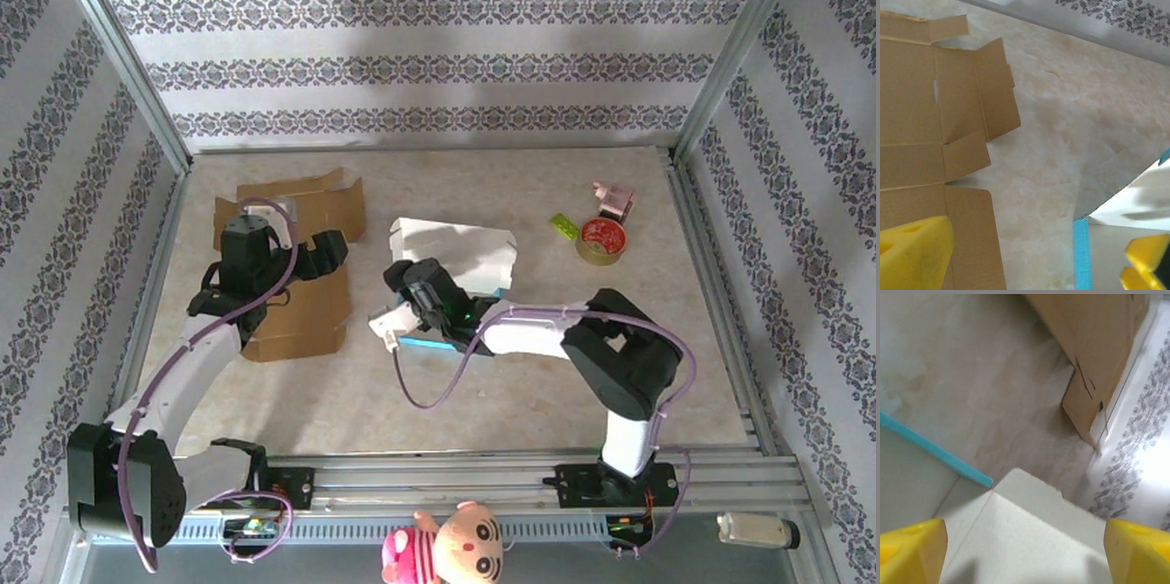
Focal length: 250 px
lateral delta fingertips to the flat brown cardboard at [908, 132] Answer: 0.173 m left.
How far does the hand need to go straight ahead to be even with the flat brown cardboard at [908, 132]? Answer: 0.179 m.
